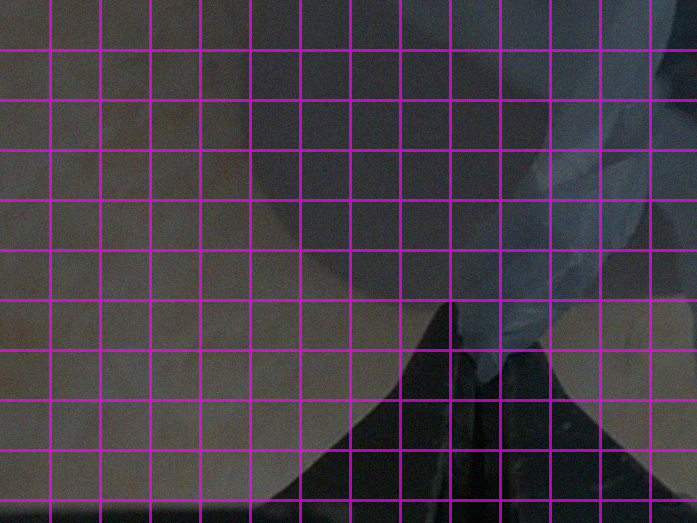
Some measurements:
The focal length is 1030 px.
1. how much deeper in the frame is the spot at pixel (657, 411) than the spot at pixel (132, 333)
The gap is 7.0 centimeters.
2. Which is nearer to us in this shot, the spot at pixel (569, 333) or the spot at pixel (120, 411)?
Looks like the spot at pixel (120, 411).
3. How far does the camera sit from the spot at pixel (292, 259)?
Roughly 46.2 centimeters.
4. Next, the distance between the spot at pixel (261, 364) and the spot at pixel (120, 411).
Estimated: 5.9 centimeters.
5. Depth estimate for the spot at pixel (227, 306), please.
I'd say 45.0 centimeters.
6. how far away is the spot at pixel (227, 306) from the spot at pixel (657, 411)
approx 21.9 centimeters
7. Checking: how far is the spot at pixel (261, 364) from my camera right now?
I'd estimate 45.1 centimeters.
